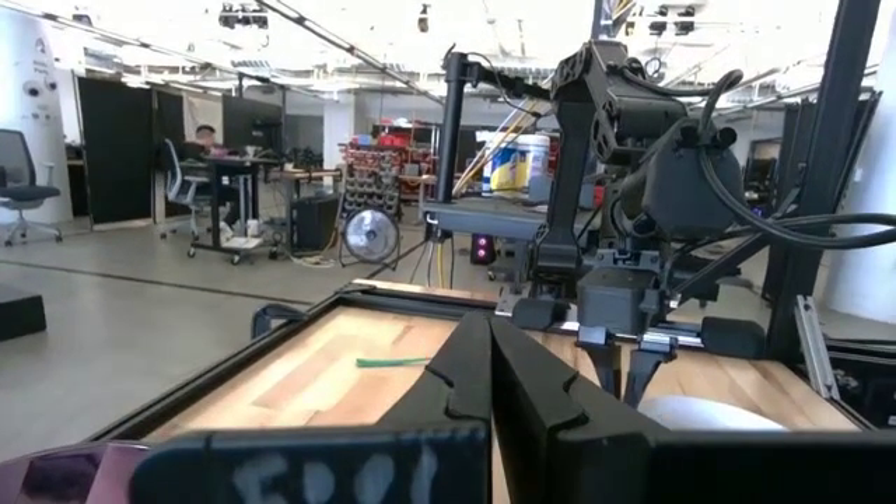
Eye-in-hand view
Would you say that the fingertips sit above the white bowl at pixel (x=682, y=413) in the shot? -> Yes.
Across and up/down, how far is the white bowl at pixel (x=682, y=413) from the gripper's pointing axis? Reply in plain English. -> To line the gripper up with the white bowl at pixel (x=682, y=413) in its own frame, it should move 18.8 cm to the right and 20.5 cm down.
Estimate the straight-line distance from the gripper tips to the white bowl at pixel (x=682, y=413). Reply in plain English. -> The white bowl lies roughly 35.6 cm from the fingertips.
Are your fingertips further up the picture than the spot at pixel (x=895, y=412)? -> Yes.
